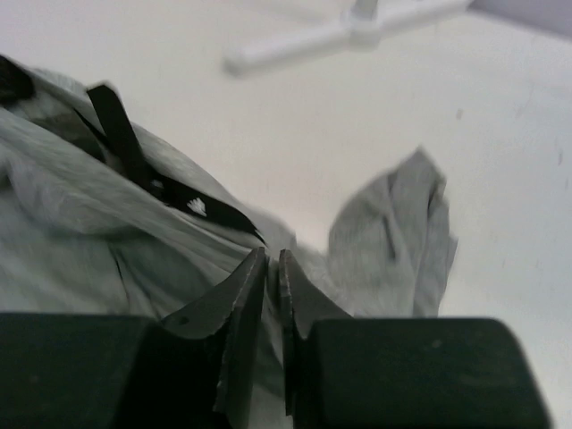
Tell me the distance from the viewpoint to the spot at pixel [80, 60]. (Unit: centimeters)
37.7 centimeters.
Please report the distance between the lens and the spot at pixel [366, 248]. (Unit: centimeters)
29.6 centimeters.
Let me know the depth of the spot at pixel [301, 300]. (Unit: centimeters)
9.0 centimeters.
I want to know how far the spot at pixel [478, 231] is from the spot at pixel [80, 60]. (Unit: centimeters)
43.9 centimeters.
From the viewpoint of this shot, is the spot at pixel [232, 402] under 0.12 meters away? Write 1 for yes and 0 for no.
1
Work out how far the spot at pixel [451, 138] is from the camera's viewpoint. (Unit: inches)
14.0 inches.
